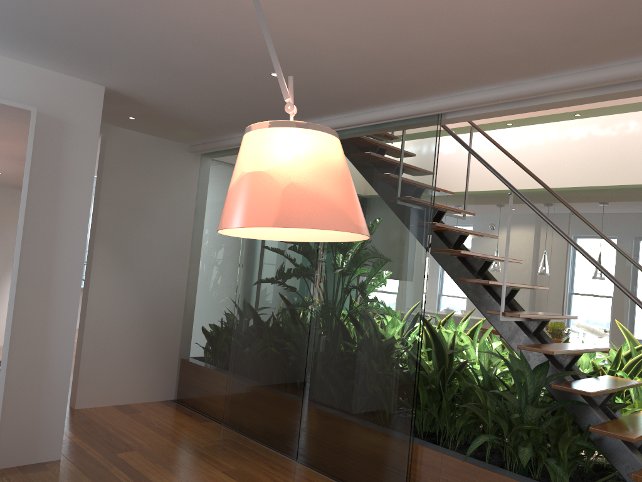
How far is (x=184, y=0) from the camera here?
7.39ft

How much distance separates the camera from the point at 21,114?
10.3ft

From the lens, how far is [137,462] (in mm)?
3498

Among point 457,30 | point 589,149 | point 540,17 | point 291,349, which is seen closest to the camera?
point 540,17

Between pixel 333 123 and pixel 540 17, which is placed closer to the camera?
pixel 540 17

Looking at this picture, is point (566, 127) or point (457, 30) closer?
point (457, 30)

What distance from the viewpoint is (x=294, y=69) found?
115 inches

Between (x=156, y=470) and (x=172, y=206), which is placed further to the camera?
(x=172, y=206)

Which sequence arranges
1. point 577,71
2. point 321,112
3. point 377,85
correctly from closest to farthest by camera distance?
point 577,71 → point 377,85 → point 321,112

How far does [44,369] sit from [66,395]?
0.74ft

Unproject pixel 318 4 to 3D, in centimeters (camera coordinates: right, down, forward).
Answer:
(-1, -92, 217)

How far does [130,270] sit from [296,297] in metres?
1.69

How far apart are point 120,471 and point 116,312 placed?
5.48 feet

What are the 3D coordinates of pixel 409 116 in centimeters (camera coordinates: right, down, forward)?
(53, -74, 332)

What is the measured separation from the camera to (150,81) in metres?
3.36

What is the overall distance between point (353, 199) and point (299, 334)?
279cm

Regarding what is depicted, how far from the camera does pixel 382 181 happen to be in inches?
138

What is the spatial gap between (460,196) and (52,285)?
4.12 m

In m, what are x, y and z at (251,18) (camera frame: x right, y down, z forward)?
(-0.29, -0.94, 2.35)

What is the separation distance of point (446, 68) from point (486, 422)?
190cm

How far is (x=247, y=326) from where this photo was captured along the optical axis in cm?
436

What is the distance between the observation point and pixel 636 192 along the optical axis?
470cm

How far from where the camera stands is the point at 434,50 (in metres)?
2.50
